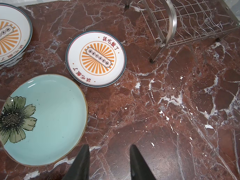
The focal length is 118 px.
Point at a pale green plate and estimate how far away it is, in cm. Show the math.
Position in the image: (46, 118)
Opposite edges: (19, 86), (66, 154)
Apparent span = √((66 − 19)² + (154 − 86)²) = 83 px
Actual span ≈ 19.4 cm
Depth = focal length × actual span / apparent span = 118 × 19.4 / 83 = 27.6 cm
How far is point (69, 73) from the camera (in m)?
0.345
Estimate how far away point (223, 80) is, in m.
0.415
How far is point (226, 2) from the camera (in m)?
0.582
